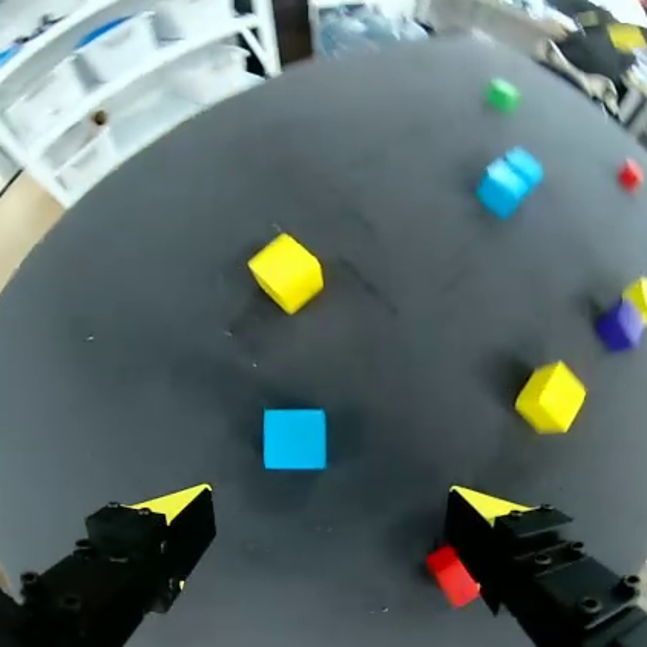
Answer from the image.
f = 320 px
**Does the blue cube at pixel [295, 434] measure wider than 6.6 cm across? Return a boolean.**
False

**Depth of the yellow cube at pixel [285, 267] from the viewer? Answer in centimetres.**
17.5 cm

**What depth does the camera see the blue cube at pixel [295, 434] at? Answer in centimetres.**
15.7 cm

